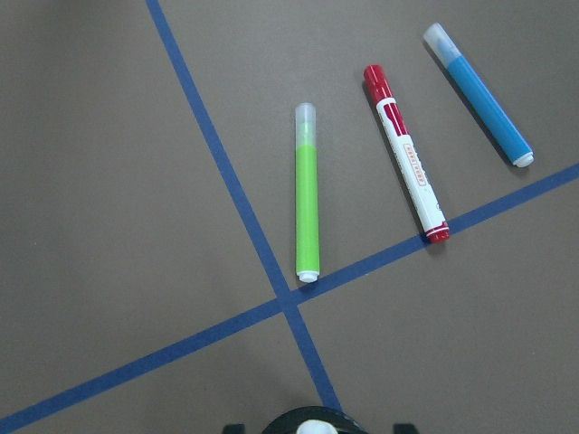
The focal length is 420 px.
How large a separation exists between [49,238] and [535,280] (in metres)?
0.339

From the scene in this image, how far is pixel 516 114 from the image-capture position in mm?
325

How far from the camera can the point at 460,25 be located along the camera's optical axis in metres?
0.351

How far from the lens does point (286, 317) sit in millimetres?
280

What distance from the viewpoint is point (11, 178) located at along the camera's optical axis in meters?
0.312

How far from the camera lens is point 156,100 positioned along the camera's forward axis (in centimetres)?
33.1

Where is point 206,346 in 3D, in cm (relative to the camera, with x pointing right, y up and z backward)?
(-5.4, -8.4, -27.4)

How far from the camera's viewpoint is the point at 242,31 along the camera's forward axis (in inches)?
13.79

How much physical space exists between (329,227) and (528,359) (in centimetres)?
15.5

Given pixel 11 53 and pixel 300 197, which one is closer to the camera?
pixel 300 197

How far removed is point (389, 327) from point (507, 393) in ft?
0.272

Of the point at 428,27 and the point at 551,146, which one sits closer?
the point at 551,146

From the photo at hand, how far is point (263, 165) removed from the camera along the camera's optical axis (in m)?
0.314

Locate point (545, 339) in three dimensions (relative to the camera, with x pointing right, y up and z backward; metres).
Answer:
(0.168, -0.079, -0.274)

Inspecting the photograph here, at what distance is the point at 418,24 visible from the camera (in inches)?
13.83

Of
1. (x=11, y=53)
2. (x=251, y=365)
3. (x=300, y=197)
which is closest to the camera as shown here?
(x=251, y=365)

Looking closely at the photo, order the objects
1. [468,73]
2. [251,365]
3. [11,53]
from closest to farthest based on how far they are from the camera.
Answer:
[251,365], [468,73], [11,53]

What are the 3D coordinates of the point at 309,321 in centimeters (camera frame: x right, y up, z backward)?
(1.3, -6.8, -27.9)

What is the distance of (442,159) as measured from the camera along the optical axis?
0.314m

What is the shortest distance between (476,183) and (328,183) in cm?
10.8

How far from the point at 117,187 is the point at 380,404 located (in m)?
0.235

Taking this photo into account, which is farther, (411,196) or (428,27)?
(428,27)

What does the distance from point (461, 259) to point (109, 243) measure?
0.809 ft
